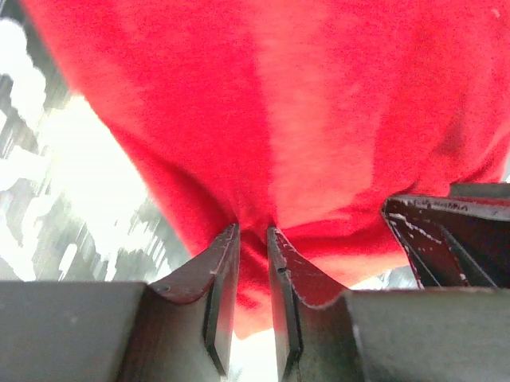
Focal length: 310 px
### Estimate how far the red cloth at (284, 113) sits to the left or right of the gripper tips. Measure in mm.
Around 14mm to the right.

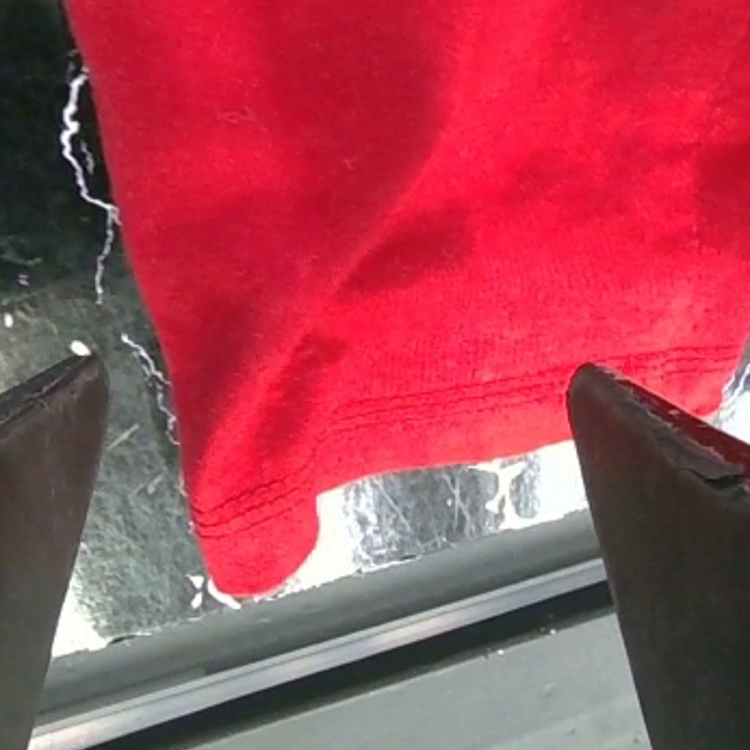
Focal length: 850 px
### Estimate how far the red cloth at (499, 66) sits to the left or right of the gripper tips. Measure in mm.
Around 29mm to the right.

